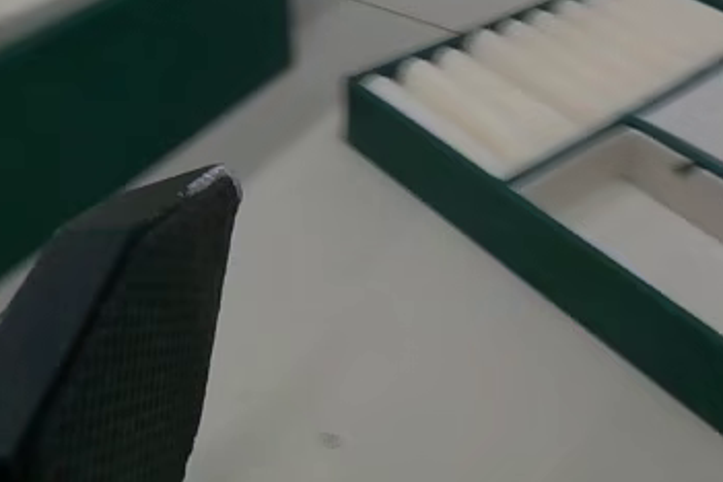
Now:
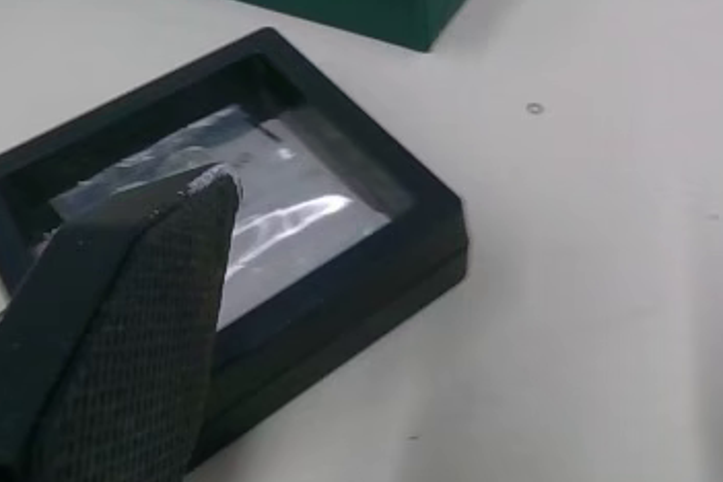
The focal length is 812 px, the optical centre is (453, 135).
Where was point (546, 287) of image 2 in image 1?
out of view
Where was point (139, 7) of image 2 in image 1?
[655, 438]
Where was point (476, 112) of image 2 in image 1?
out of view
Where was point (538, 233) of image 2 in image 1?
out of view
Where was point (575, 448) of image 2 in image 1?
out of view
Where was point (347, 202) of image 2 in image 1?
out of view
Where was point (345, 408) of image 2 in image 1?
out of view
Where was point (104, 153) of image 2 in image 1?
out of view
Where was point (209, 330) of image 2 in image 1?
on the gripper
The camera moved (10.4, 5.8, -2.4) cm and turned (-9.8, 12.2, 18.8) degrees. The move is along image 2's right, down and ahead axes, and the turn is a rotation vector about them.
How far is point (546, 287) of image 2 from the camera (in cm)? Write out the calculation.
Match in image 1: out of view, so can't triangulate
Estimated depth ≈ 14.8 cm
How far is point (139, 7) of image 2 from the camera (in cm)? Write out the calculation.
Match in image 1: (655, 438)
Lens distortion: small
With the camera's turn undone = (655, 438) rotated by (9.8, -12.2, -18.8) degrees = (534, 235)
Disparity in x = 534 - 139 = 395 px
Pixels from centre = 534 - 453 = 81 px
Depth = (focal length · move right - pixels from centre · move ahead) / disparity = (812 · 10.4 - 81 · (-2.4)) / 395 = (8444.8 - (-194.4)) / 395 = 8639.2 / 395 = 21.9 cm
